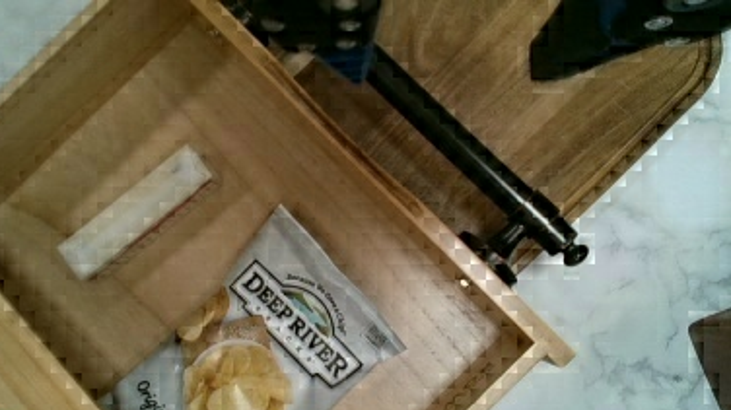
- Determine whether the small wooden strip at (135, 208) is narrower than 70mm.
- yep
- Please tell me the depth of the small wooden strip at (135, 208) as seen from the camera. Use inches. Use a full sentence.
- The estimated depth of the small wooden strip at (135, 208) from the camera is 16.2in.
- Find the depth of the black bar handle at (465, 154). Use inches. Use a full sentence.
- The camera sees the black bar handle at (465, 154) at a depth of 14.9in.
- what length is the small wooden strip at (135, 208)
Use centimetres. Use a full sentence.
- The longest visible dimension of the small wooden strip at (135, 208) is 11.5cm.
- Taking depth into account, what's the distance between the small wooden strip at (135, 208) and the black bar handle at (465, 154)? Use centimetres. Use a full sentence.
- The Euclidean distance from the small wooden strip at (135, 208) to the black bar handle at (465, 154) measures 22.4cm.
